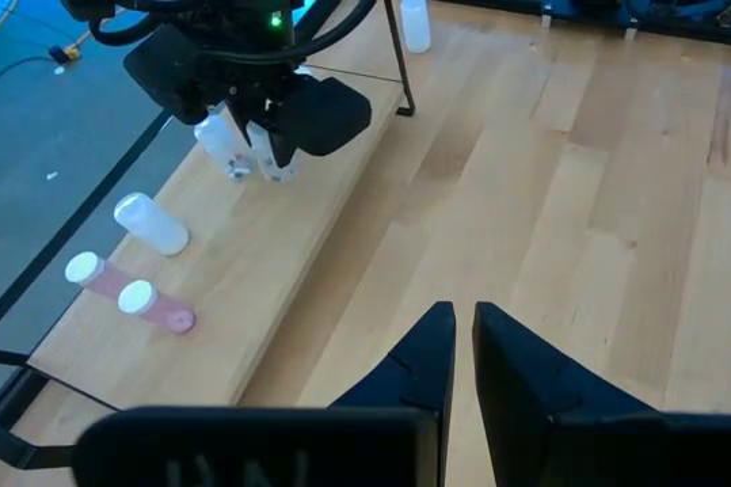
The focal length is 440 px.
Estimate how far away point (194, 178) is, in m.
0.46
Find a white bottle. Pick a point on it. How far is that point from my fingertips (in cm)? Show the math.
Where the fingertips would meet: at (465, 324), depth: about 11.0 cm
White bottle: at (141, 216), depth: about 37.7 cm
Ahead = object depth - fingertip depth = 37.7 - 11.0 = 26.7 cm
Right of the fingertips: about -25.5 cm
Down from the fingertips: about -4.7 cm
Total distance = sqrt(ahead^2 + right^2 + down^2) = sqrt(26.7^2 + (-25.5)^2 + (-4.7)^2) = 37.2 cm
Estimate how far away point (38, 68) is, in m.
2.21
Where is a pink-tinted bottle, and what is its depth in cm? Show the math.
Pixel: (141, 300)
Opposite edges: (122, 291), (194, 321)
Size in the image = sqrt((194 - 122)^2 + (321 - 291)^2) = 78 px
True size: about 6.2 cm
Depth = focal length * true size / size in the image = 440 * 6.2 / 78 = 35.0 cm
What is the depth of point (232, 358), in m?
0.36
